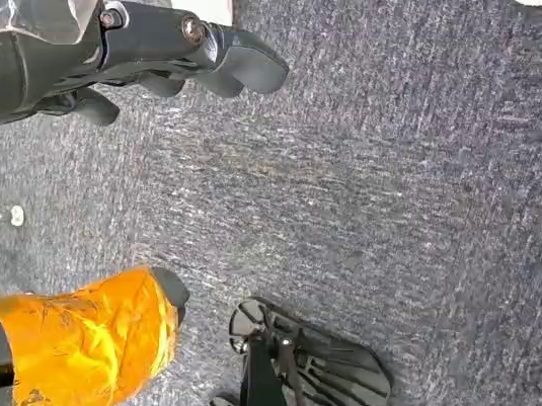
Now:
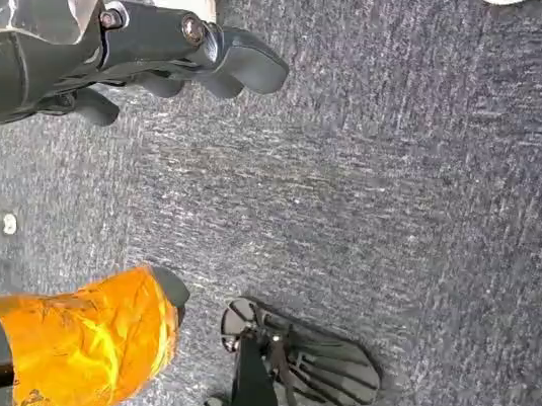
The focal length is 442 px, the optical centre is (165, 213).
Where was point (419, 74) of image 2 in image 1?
[443, 76]
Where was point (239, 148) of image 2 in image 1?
[253, 146]
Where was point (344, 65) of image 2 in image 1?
[365, 64]
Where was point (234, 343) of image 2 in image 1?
[242, 345]
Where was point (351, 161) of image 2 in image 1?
[368, 164]
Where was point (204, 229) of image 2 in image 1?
[214, 228]
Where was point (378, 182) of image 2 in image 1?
[395, 186]
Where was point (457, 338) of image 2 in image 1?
[472, 348]
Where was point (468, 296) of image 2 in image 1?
[485, 306]
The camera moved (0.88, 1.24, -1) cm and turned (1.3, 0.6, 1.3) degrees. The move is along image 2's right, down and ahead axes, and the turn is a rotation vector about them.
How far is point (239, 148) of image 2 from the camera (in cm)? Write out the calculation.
In image 1: (253, 146)
Lens distortion: small
With the camera's turn undone = (253, 146) rotated by (-1.3, -0.6, -1.3) degrees = (247, 154)
Shift in x = 247 − 239 = 8 px, too small to triangulate
Depth ≈ 67.8 cm
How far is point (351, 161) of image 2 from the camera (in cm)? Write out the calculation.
In image 1: (368, 164)
Lens distortion: small
With the camera's turn undone = (368, 164) rotated by (-1.3, -0.6, -1.3) degrees = (361, 170)
Shift in x = 361 − 351 = 10 px
Pixels from centre = 361 − 165 = 196 px
Depth = (focal length × move right − pixels from centre × move ahead) ÷ shift = (442 × 0.88 − 196 × (-1)) ÷ 10 = (388.96 − (-196)) ÷ 10 = 584.96 ÷ 10 = 58.5 cm
